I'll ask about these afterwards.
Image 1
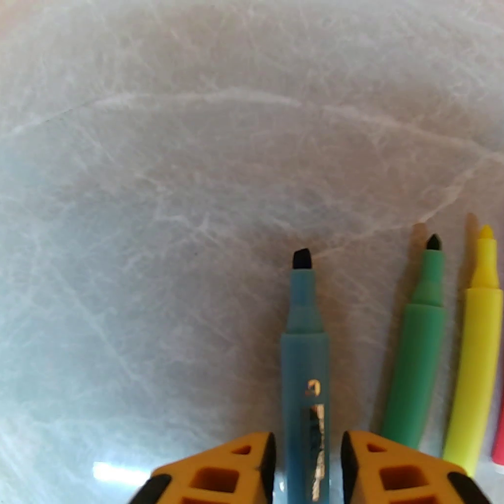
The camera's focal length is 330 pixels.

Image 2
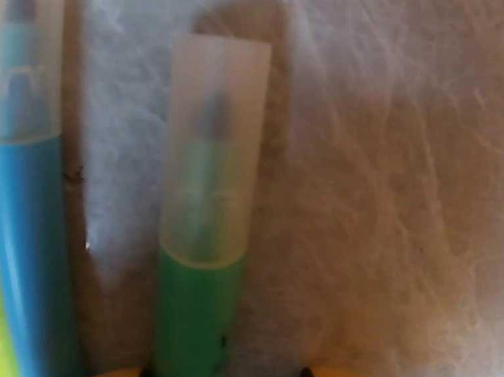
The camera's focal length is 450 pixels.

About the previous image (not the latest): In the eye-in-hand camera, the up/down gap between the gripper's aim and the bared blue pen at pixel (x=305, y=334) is 2.4 cm up.
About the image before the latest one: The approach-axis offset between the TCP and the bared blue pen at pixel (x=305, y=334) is 2.0 cm.
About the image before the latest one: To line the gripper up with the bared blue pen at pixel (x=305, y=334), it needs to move 0.1 cm to the left.
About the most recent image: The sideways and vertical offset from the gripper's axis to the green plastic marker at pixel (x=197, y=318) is 0.5 cm to the left and 2.6 cm up.
